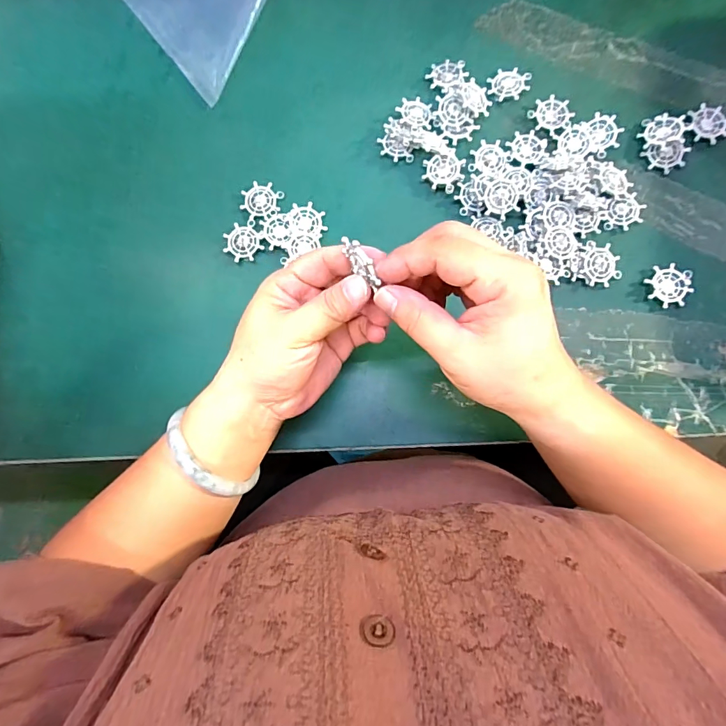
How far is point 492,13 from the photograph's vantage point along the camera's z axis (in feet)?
1.19

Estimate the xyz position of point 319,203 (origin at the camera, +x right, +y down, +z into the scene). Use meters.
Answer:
(-0.035, -0.130, 0.344)

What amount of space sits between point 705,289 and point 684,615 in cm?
24.3

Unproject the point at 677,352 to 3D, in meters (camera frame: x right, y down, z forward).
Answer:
(0.235, -0.008, 0.316)

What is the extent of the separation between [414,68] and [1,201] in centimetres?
37.1

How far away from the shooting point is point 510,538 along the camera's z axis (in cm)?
21.2

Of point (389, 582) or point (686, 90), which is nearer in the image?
point (389, 582)

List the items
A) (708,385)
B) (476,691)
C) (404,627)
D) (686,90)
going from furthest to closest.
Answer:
(686,90)
(708,385)
(404,627)
(476,691)

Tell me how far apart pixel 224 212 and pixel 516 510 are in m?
0.31

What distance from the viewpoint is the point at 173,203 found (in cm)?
35.4

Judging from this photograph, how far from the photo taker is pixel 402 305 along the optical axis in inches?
8.60

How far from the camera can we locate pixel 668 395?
311 mm

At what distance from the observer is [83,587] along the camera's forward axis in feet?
0.75

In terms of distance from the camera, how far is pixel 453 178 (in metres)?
0.33

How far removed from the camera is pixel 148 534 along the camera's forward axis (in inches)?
9.84

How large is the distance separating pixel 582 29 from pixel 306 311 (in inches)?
13.80

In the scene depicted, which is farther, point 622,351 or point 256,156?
point 256,156

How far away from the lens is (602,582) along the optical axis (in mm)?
187

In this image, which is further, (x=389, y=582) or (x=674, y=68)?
(x=674, y=68)

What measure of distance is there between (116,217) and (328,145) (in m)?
0.19

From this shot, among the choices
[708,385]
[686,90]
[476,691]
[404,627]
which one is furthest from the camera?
[686,90]

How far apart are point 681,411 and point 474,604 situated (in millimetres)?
231

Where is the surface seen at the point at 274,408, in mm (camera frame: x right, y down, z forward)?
(-54, 28, 257)
